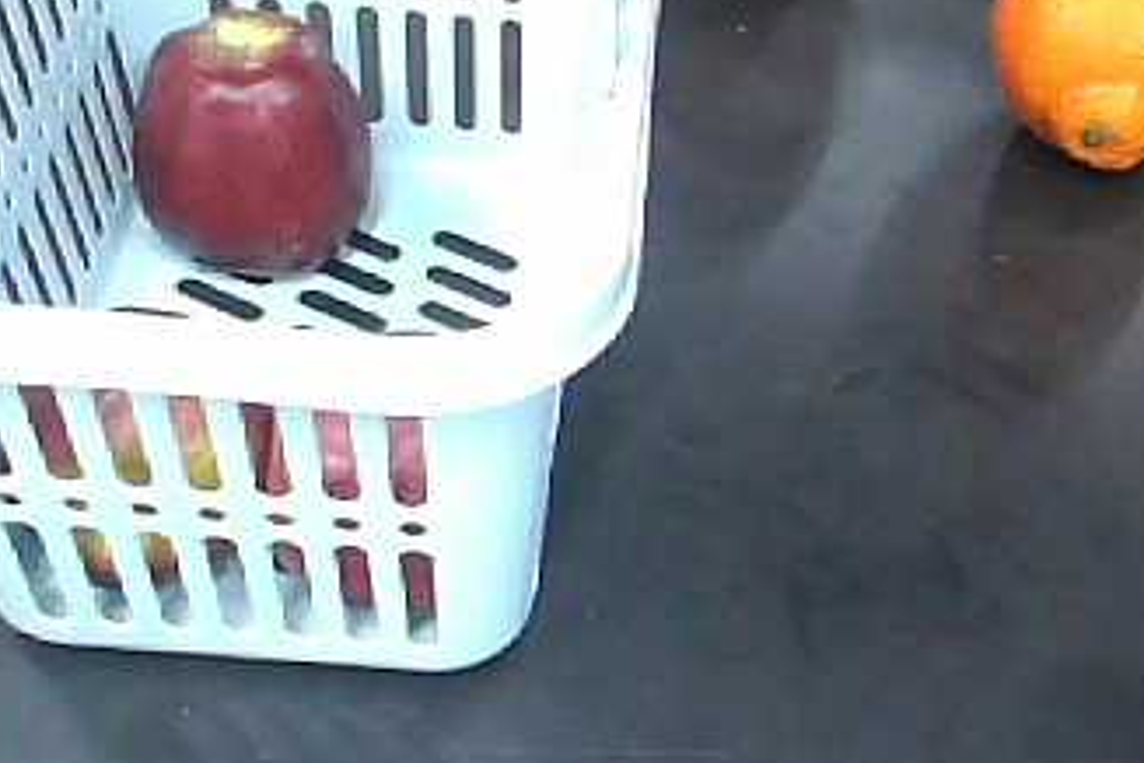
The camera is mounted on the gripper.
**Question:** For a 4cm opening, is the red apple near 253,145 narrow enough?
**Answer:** no

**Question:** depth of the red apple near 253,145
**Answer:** 53.2cm

